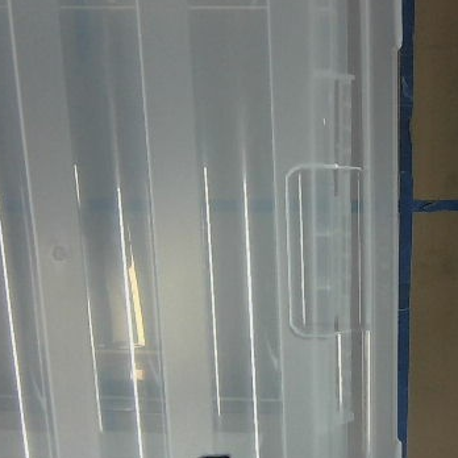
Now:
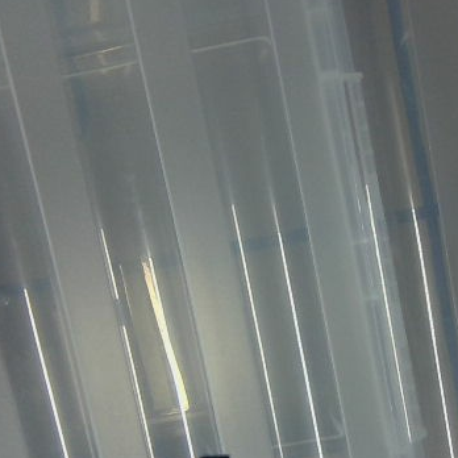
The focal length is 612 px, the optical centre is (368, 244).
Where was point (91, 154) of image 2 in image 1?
[78, 90]
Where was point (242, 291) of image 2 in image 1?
[205, 248]
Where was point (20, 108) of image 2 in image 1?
[15, 33]
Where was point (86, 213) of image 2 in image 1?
[65, 147]
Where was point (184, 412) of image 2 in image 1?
[133, 348]
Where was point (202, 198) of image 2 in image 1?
[179, 152]
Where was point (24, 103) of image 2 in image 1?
[19, 29]
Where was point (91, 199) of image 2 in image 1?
[72, 134]
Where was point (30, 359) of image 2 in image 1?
out of view
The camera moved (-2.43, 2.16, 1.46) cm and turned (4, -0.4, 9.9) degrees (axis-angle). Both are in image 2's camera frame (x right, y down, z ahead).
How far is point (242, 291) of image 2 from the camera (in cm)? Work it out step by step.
Same point in image 1: (205, 248)
Lens distortion: small
With the camera's turn undone = (205, 248) rotated by (-4, 0.4, -9.9) degrees = (216, 318)
Disparity in y = 318 - 291 = 27 px
Pixels from centre = 318 - 244 = 74 px
Depth = (focal length * move down - pixels from centre * move ahead) / disparity = (612 * 2.16 - 74 * 1.46) / 27 = (1321.92 - 108.04) / 27 = 1213.88 / 27 = 45.0 cm
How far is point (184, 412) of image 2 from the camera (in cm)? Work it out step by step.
Same point in image 1: (133, 348)
Lens distortion: small
With the camera's turn undone = (133, 348) rotated by (-4, 0.4, -9.9) degrees = (159, 431)
Disparity in x = 159 - 184 = -25 px
Pixels from centre = 159 - 368 = -209 px
Depth = (focal length * move right - pixels from centre * move ahead) / disparity = (612 * (-2.43) - (-209) * 1.46) / (-25) = (-1487.16 - (-305.14)) / (-25) = -1182.02 / (-25) = 47.3 cm
